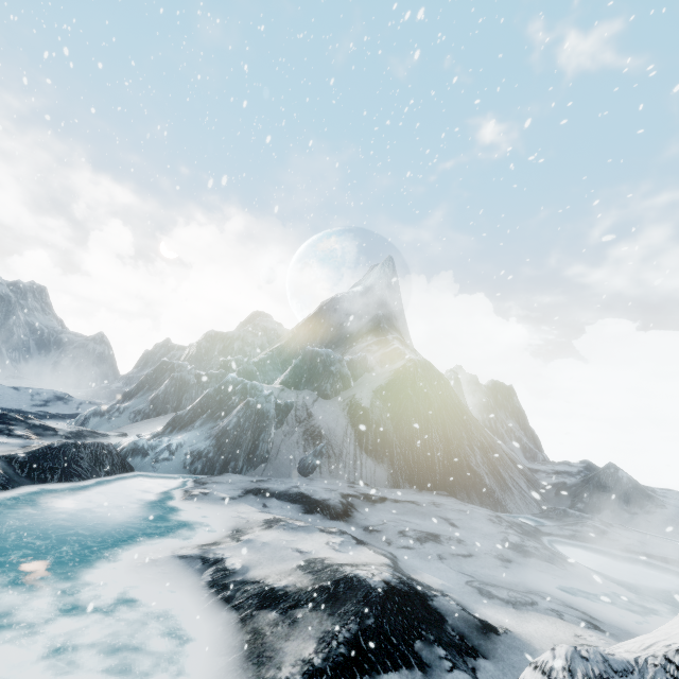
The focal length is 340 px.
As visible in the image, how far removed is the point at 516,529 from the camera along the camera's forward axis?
15.0m

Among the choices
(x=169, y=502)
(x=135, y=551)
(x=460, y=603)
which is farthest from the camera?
(x=169, y=502)

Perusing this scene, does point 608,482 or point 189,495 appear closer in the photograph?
point 189,495

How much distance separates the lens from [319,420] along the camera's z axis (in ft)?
80.7

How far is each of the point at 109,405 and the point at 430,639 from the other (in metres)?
34.4

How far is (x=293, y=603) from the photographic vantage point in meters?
6.00

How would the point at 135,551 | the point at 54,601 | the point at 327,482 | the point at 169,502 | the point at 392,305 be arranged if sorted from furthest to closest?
the point at 392,305 > the point at 327,482 > the point at 169,502 > the point at 135,551 > the point at 54,601

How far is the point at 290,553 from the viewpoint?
8.24m

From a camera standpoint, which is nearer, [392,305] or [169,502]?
[169,502]

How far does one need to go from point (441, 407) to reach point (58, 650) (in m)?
25.2

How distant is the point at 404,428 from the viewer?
81.6 ft

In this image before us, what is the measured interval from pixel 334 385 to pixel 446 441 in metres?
9.75

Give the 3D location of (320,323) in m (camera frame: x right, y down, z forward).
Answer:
(-2.67, -2.37, 48.91)

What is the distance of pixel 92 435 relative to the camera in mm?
22594

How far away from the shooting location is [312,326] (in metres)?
49.0

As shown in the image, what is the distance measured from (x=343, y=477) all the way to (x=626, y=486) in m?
22.6

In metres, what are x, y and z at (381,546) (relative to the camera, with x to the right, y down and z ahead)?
(1.26, 6.24, 10.22)

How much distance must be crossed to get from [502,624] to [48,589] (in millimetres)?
8628

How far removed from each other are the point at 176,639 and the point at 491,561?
9.48 meters

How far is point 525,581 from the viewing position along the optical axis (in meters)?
9.72

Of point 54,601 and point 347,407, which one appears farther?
point 347,407

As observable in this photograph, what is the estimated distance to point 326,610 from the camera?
5.70 m

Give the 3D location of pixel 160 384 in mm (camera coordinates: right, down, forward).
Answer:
(-17409, 4391, 33062)
